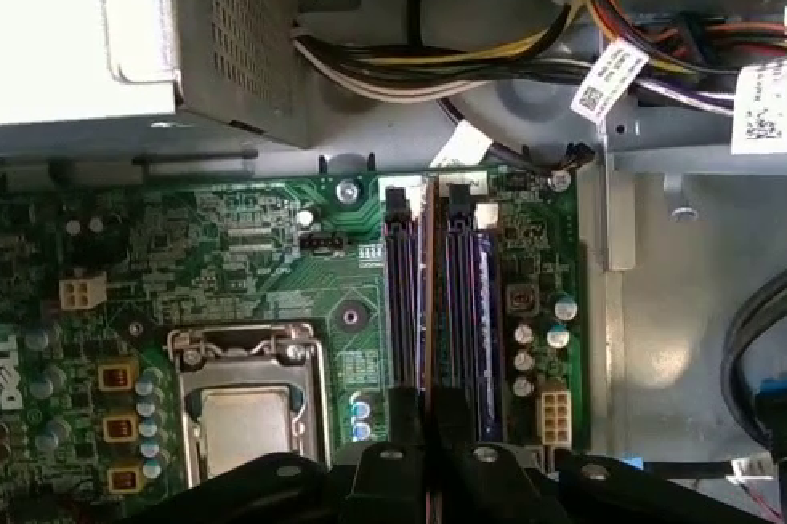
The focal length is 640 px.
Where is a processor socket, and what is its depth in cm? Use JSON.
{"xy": [252, 378], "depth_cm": 21.7}
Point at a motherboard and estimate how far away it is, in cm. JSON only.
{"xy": [88, 353], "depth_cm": 22.0}
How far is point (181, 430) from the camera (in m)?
0.22
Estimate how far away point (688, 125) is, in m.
0.22
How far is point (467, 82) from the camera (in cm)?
21.7
